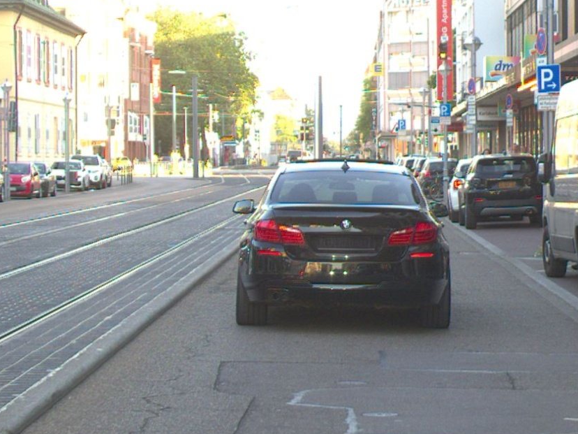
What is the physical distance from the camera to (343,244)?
1975 cm

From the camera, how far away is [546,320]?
23.0 m

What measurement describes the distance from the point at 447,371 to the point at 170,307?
6.03m

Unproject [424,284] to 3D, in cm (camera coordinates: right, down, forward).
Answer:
(113, 56, 1989)

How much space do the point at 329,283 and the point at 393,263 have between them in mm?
554

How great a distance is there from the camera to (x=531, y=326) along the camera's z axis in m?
21.9

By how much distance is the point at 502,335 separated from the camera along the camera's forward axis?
21058 mm

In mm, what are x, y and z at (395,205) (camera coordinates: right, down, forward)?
(887, -91, 19937)

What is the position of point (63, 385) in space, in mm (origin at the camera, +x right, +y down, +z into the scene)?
(-1416, 1054, 15152)

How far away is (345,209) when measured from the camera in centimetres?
2005

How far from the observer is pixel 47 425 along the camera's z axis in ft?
43.0

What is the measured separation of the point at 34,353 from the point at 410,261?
365cm

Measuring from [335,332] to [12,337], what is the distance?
329 cm

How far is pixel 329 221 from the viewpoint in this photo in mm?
19764

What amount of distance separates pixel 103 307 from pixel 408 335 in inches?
148

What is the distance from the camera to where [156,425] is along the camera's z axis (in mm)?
13800

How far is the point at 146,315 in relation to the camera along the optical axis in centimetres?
2195
